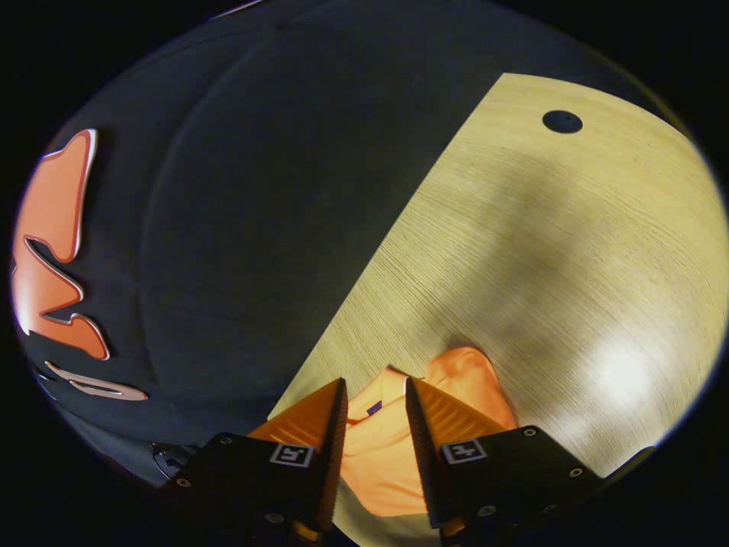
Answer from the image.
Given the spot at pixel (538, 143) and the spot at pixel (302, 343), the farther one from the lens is the spot at pixel (302, 343).
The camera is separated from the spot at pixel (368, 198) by 11.5 inches.
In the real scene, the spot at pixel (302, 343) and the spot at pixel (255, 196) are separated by 12.2 inches, point to point.
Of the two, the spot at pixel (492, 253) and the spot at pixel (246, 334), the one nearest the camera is the spot at pixel (492, 253).
